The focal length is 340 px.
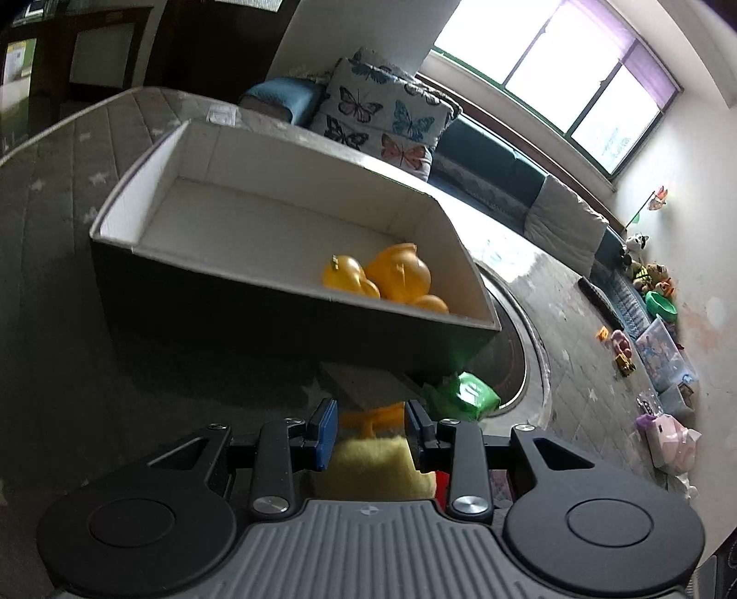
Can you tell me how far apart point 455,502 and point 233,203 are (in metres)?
0.322

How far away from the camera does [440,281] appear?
0.328m

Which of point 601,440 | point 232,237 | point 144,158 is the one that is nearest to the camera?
point 144,158

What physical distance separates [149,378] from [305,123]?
4.764 feet

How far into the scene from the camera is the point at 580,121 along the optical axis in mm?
2126

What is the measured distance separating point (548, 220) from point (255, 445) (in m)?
2.184

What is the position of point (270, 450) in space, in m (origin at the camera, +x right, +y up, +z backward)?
(-0.027, -0.034, -0.084)

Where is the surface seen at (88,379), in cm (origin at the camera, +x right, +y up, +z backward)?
(-17.0, -3.4, -15.2)

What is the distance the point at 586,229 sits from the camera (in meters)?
1.826

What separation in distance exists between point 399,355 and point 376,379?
2.7 centimetres

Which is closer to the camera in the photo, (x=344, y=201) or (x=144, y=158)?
(x=144, y=158)

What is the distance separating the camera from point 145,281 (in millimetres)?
156

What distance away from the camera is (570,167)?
7.497 feet

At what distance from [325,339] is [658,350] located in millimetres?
2177

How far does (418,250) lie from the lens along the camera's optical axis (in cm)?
37.3

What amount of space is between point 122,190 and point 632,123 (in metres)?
3.560

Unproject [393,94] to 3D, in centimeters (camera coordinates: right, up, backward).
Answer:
(10.3, 106.5, -133.8)

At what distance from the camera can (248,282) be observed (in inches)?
6.52

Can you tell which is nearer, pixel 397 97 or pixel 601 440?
pixel 601 440

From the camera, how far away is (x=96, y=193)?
0.771 feet

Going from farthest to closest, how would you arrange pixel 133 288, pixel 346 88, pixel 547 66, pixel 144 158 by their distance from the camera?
1. pixel 547 66
2. pixel 346 88
3. pixel 144 158
4. pixel 133 288

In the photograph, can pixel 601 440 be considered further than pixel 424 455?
Yes

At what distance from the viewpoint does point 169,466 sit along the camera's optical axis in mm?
71
